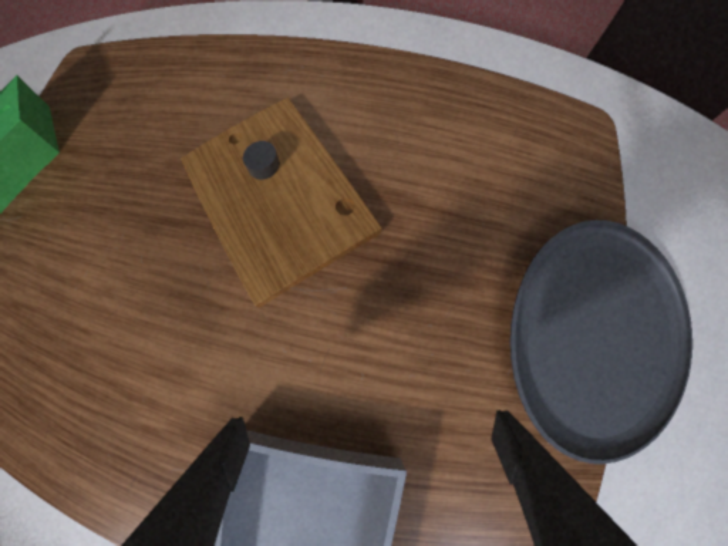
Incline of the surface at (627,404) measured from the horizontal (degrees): 0 degrees
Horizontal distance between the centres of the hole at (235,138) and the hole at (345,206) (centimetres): 9.1 cm
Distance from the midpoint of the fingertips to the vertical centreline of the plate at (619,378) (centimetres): 16.7 cm
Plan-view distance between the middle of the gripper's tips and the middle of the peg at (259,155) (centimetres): 16.3 cm
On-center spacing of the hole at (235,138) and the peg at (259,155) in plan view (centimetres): 3.2 cm
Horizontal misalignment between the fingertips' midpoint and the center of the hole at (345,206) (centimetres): 12.1 cm
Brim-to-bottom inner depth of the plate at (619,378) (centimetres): 1.0 cm
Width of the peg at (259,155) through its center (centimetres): 2.1 cm
